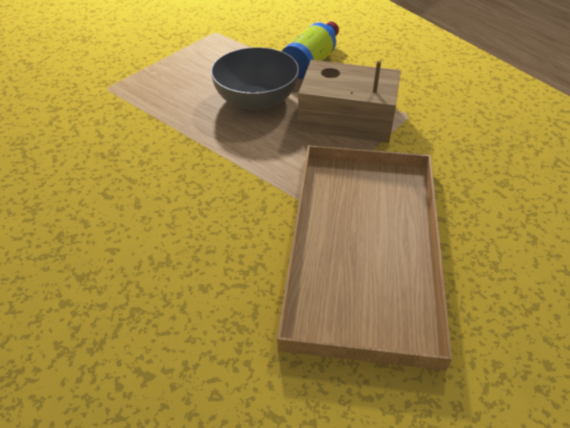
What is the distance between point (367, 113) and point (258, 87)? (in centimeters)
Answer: 22 centimetres
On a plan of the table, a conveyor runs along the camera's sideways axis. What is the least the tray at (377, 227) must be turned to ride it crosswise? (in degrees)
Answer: 8 deg
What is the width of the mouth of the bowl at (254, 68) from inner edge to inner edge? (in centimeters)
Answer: 14 centimetres
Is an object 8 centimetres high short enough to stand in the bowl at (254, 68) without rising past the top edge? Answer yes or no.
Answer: no
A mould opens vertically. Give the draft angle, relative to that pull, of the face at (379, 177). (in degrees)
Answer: 90 deg
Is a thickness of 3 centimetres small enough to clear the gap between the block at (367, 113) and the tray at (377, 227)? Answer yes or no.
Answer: yes
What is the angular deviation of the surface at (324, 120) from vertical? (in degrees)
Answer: 0 deg
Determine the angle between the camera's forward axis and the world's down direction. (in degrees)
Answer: 44 deg
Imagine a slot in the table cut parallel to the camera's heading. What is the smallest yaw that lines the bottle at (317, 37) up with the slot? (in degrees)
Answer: 31 deg
